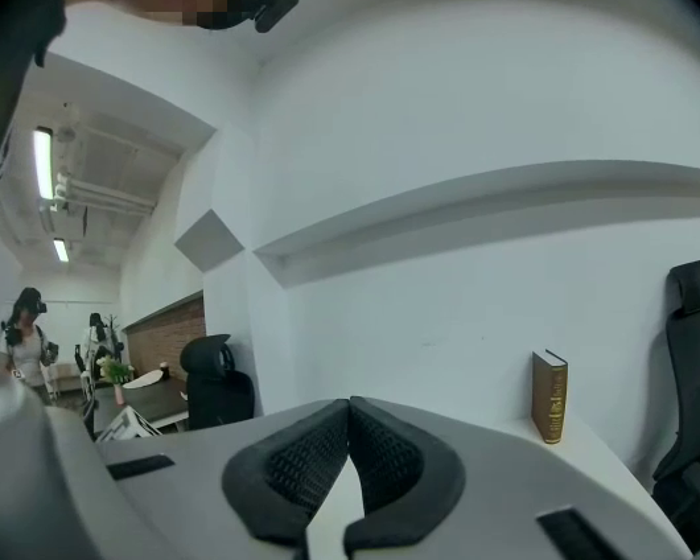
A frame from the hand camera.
Measured from the camera, the spot at <440, 213> is 631 millimetres away.
The depth at the spot at <285, 239> is 728 millimetres.
The spot at <291, 371> appears at a camera distance of 791 millimetres.
Comparing the spot at <309, 165> and the spot at <480, 226>, the smaller distance from the camera belongs to the spot at <480, 226>.
